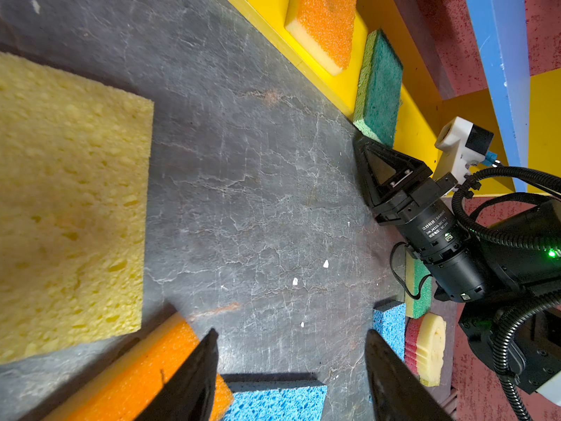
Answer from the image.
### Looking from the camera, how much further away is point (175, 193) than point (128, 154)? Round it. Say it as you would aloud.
Three centimetres

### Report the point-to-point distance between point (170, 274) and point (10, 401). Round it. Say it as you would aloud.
Eight centimetres

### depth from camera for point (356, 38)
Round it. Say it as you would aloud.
Twenty-seven centimetres

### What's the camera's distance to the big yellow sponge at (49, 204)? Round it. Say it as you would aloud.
Eleven centimetres

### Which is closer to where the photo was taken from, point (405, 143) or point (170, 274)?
Point (170, 274)

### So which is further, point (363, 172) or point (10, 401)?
Point (363, 172)

